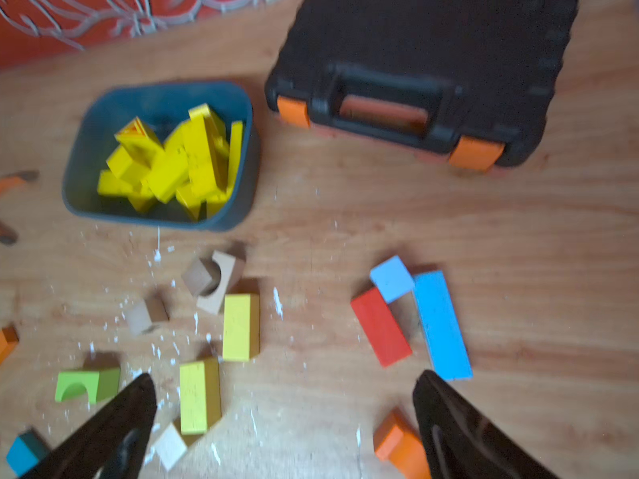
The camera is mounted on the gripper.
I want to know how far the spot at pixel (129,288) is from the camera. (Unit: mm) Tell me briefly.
The depth of the spot at pixel (129,288) is 331 mm.
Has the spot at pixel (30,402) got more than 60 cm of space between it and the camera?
No.
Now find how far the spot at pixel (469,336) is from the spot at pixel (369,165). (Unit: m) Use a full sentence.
A string stretched from the spot at pixel (369,165) to the spot at pixel (469,336) would measure 0.190 m.
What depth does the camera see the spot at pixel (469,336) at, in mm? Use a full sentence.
Measured from the camera, the spot at pixel (469,336) is 269 mm away.
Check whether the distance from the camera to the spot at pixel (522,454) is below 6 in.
Yes.
